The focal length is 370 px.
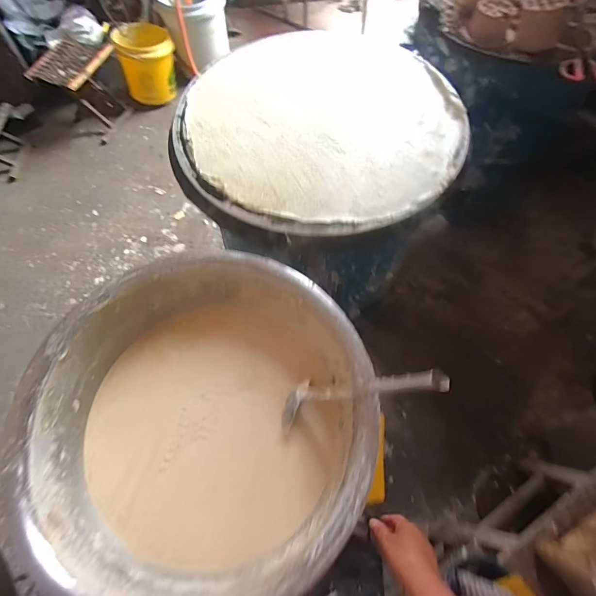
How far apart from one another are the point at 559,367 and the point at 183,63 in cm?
210.9

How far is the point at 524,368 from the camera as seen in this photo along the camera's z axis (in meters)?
1.341

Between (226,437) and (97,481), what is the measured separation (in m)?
0.227

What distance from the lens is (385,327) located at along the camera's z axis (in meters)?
1.358

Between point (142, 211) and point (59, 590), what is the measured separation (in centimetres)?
141.3

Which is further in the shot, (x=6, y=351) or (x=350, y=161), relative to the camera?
(x=6, y=351)

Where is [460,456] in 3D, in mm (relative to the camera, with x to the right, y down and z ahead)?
(511, 501, 1167)

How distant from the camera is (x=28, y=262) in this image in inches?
58.11

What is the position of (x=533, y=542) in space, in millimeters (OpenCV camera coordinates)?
(491, 511, 774)

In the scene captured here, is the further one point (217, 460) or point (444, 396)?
point (444, 396)

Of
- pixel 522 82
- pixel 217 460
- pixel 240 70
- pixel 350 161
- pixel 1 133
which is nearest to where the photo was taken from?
pixel 217 460

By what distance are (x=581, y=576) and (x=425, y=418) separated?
22.28 inches

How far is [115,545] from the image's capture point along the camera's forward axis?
0.586 meters

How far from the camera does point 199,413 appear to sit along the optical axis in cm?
69.3

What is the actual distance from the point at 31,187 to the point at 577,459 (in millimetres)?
2286

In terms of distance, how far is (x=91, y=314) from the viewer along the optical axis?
2.121ft

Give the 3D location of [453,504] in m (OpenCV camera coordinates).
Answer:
(0.467, 0.620, 1.116)

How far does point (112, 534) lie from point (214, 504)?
163mm

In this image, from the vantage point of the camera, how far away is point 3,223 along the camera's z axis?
1.574 m

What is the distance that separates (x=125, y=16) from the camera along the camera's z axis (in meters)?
1.697

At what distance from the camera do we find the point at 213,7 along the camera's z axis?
1.780 meters

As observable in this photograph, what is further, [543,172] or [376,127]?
[543,172]

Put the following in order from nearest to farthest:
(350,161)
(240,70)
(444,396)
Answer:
(350,161)
(240,70)
(444,396)
